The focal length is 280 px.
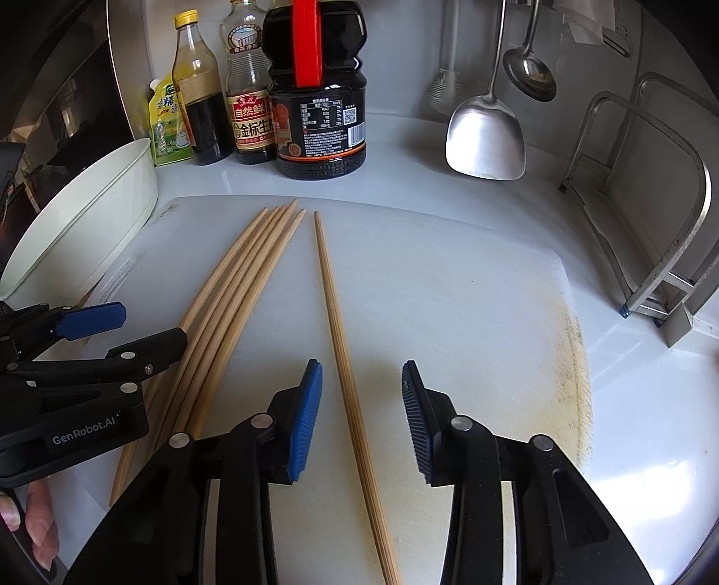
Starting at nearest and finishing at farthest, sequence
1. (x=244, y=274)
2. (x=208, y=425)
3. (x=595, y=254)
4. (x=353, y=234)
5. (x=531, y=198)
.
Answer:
(x=208, y=425), (x=244, y=274), (x=353, y=234), (x=595, y=254), (x=531, y=198)

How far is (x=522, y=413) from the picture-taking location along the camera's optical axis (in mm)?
116

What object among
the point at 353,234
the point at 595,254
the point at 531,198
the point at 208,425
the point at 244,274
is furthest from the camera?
the point at 531,198

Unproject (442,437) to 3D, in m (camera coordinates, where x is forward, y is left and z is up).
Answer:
(0.072, -0.024, -0.038)

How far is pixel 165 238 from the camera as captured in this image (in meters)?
0.198

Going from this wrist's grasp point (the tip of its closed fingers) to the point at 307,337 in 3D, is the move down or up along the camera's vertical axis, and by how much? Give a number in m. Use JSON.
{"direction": "up", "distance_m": 0.021}

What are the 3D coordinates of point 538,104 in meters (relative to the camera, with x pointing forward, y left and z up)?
(0.223, -0.225, 0.256)

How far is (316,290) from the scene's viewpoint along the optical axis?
0.522 feet

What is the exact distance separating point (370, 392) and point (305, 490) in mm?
55

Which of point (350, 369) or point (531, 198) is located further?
point (531, 198)

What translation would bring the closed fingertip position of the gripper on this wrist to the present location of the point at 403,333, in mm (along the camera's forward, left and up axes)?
(14, -21, 23)

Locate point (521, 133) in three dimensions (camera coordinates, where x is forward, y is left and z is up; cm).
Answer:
(22.4, -17.8, 19.3)

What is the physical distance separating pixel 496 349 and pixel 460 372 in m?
0.027

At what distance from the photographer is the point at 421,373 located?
0.131 m

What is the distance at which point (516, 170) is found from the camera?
24.7cm

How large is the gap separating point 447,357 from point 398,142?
307 mm

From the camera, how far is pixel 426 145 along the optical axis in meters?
0.316

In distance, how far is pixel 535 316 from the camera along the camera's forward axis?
15.0cm

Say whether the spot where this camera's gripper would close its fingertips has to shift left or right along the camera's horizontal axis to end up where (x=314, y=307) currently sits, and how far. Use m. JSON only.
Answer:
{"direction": "left", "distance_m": 0.027}

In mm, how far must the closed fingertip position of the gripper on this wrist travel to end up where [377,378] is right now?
7

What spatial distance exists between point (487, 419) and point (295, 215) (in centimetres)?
18.6

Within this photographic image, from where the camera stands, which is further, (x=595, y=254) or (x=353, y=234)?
(x=595, y=254)

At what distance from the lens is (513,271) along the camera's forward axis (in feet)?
0.562

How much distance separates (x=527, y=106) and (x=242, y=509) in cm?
42.4

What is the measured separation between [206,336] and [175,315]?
0.039 meters

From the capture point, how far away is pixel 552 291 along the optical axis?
162mm

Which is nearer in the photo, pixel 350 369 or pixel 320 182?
pixel 350 369
